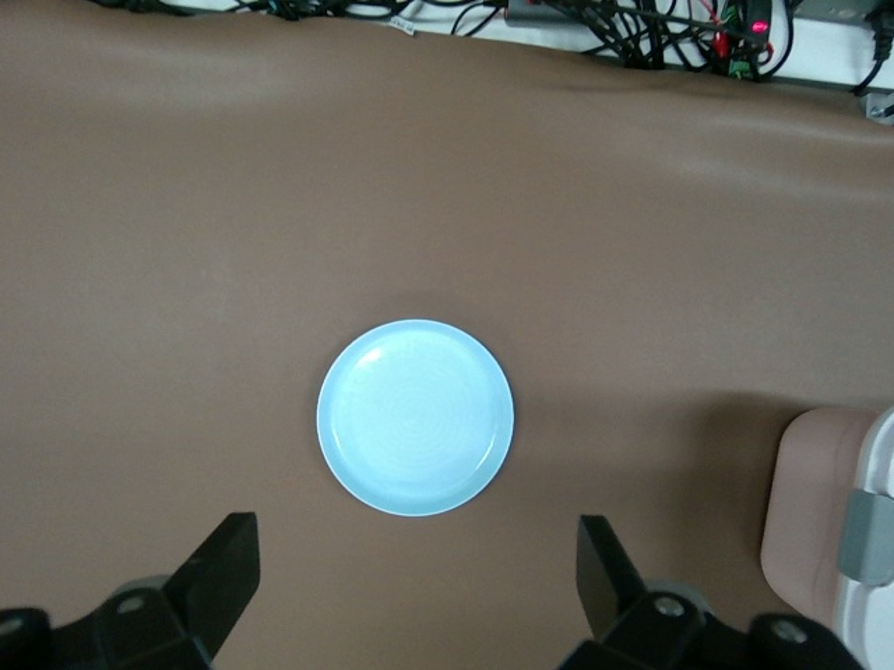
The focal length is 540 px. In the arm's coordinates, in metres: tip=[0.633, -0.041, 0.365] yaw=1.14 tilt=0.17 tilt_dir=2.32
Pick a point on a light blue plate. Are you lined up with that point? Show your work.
Light blue plate: pixel (414, 411)
Spot straight below the gripper: (417, 432)
Error right in the picture: about -0.003 m
Error up in the picture: about 0.021 m
Picture right, in the arm's axes = (cos(yaw), sin(yaw)) = (cos(1.14), sin(1.14)) = (0.418, 0.909)
Picture up, in the arm's axes = (-sin(yaw), cos(yaw)) = (-0.909, 0.418)
Move = error right * picture right + error up * picture up = -0.003 * (0.418, 0.909) + 0.021 * (-0.909, 0.418) = (-0.020, 0.006) m
Target = tip + move = (0.633, -0.041) + (-0.020, 0.006) = (0.613, -0.035) m
Distance to move = sqrt((-0.020)^2 + 0.006^2) = 0.021 m
Lined up (within 0.02 m)? 0.021 >= 0.02, so no
